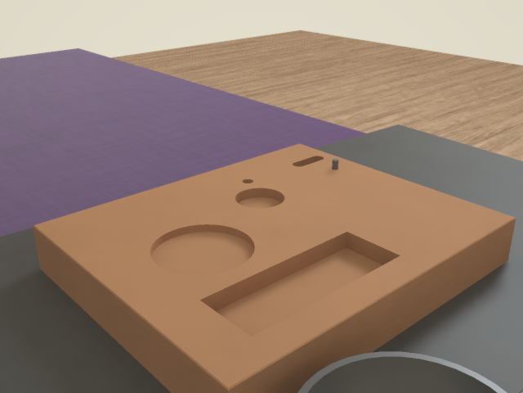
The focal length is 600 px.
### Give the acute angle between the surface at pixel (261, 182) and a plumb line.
90 degrees

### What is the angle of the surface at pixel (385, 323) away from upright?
0 degrees

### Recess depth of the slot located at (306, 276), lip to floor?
10 mm

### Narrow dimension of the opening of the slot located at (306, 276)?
34 mm

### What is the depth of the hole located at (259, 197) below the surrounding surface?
6 mm

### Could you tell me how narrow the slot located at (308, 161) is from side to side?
9 mm

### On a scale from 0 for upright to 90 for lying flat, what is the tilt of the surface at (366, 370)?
27 degrees

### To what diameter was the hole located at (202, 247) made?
51 mm

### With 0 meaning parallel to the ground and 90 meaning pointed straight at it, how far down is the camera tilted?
24 degrees

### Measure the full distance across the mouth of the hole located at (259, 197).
29 mm

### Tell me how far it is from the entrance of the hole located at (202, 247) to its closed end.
4 mm

